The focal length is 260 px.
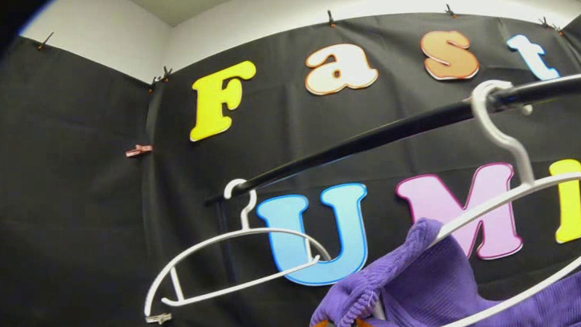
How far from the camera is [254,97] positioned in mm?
866

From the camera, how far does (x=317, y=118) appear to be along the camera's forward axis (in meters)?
0.771

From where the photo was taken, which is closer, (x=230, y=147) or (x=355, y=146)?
(x=355, y=146)

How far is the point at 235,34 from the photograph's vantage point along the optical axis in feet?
3.521

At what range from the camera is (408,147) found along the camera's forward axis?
2.119 ft

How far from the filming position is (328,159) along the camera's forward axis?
0.867ft

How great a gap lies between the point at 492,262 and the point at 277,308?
0.635 m

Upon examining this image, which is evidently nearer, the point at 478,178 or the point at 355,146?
the point at 355,146

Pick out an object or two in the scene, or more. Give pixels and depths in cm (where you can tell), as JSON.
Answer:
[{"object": "white plastic hanger", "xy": [534, 230]}, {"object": "black rail", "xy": [389, 134], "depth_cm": 20.9}]

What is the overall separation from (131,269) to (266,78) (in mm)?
898

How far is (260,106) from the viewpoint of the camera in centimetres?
84.9

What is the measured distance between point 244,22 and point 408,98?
93.3 cm

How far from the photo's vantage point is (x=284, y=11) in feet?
3.375

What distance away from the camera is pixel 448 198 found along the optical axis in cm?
55.2

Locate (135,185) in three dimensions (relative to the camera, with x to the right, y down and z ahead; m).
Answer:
(-0.620, 0.068, 0.876)

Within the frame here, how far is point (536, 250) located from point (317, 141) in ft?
2.442

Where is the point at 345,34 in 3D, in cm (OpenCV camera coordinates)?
(17.4, -55.5, 83.5)

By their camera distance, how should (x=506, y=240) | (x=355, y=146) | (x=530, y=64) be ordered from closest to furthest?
1. (x=355, y=146)
2. (x=506, y=240)
3. (x=530, y=64)
